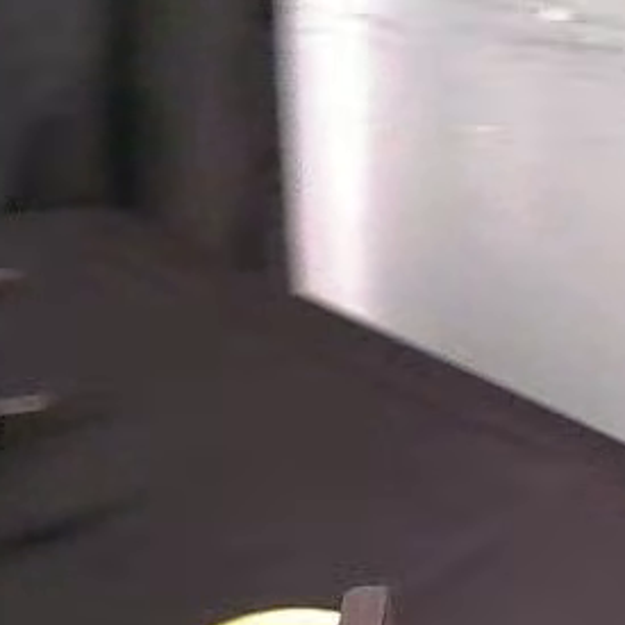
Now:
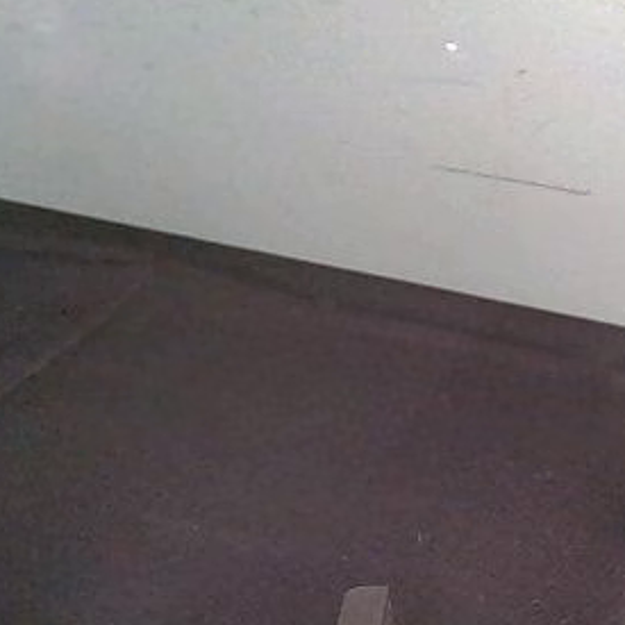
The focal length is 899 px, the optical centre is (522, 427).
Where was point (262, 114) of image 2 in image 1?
out of view
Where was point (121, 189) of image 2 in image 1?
[539, 341]
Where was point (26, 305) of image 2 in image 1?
[476, 481]
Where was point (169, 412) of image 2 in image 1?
[581, 618]
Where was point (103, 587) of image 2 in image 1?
out of view
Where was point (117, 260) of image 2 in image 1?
[551, 450]
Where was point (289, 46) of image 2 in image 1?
out of view
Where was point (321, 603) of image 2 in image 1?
out of view
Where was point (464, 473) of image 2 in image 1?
out of view
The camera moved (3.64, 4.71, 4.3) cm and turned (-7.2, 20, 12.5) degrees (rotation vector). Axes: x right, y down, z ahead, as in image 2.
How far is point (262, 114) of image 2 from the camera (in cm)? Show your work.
In image 1: out of view, so can't triangulate
Estimated depth ≈ 70.2 cm
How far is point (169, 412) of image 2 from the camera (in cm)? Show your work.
In image 1: (581, 618)
Lens distortion: small
Without the rotation = (581, 618) rotated by (7.2, -20, -12.5) degrees = (293, 524)
Shift in x = 293 - 169 = 124 px
Pixels from centre = 293 - 522 = -229 px
Depth = (focal length * move right - pixels from centre * move ahead) / shift = (899 * 3.64 - (-229) * 4.3) / 124 = (3272.36 - (-984.7)) / 124 = 4257.06 / 124 = 34.3 cm
